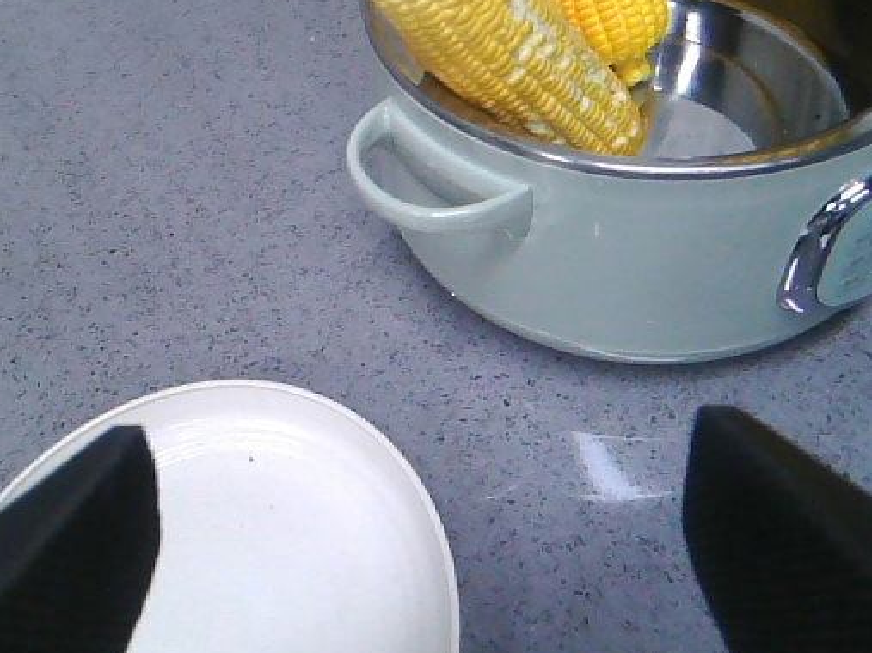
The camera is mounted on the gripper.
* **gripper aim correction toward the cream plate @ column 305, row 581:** 4.1 cm left and 16.2 cm down
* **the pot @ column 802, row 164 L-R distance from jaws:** 12.1 cm right
